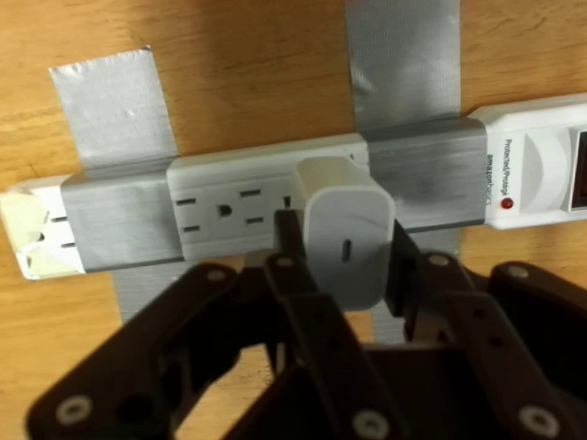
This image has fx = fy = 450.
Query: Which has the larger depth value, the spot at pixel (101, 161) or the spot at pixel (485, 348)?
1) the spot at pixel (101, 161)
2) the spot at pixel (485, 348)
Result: 1
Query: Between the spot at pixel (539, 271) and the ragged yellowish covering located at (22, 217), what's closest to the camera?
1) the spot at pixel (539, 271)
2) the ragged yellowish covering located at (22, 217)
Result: 1
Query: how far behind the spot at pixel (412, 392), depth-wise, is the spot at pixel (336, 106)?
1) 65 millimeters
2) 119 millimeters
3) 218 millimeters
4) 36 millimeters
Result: 2
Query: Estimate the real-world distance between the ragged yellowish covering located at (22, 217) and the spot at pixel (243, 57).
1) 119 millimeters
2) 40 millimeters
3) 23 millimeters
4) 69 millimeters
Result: 1
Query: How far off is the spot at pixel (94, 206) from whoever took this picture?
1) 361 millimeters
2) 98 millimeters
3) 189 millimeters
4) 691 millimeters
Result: 3
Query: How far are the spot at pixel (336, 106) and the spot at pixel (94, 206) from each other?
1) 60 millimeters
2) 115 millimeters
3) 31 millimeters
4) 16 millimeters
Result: 2
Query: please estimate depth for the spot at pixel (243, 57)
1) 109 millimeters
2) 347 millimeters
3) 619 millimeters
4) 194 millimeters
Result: 4
